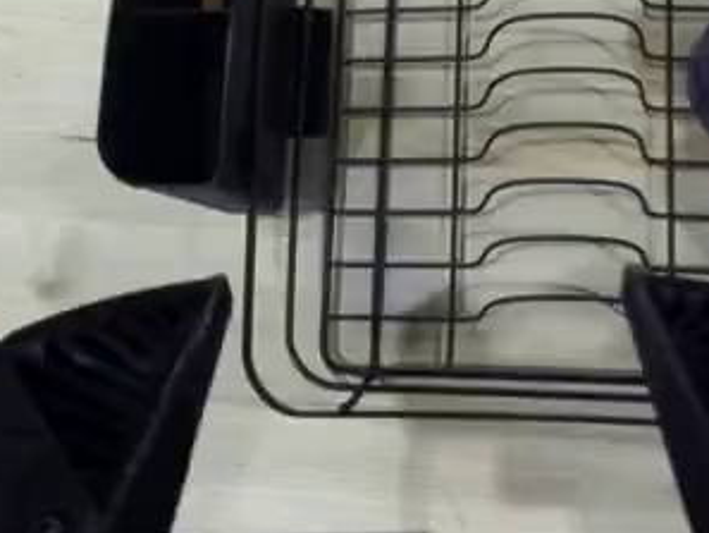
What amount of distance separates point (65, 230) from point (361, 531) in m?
0.227

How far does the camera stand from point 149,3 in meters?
0.390

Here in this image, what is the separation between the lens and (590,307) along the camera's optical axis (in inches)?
17.49

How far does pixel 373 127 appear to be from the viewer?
1.545ft

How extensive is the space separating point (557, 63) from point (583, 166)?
58 mm

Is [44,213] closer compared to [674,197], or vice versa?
[674,197]

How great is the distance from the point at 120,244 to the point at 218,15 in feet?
0.557

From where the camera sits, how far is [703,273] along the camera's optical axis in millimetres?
434

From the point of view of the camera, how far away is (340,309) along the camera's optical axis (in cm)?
46.3

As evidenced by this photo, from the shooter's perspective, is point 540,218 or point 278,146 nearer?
point 278,146

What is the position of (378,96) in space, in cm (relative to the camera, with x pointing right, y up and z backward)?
(1.3, 9.3, -47.2)

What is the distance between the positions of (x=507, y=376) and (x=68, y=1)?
0.324 meters

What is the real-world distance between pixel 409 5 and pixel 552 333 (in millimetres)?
194

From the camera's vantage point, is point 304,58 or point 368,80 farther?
point 368,80

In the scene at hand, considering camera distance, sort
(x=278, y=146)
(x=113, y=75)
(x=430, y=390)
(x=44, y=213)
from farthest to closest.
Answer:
(x=44, y=213), (x=430, y=390), (x=278, y=146), (x=113, y=75)

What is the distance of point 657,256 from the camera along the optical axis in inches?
17.31

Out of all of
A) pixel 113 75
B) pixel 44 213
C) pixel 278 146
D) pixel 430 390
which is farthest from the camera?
pixel 44 213

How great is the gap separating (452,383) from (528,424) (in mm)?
43

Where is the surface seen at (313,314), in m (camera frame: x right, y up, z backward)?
(-0.021, -0.025, -0.465)

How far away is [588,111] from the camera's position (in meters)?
0.454

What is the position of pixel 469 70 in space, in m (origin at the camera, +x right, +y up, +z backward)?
(0.062, 0.107, -0.465)

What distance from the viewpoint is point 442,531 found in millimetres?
445

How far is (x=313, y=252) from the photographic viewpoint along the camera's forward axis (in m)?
0.468
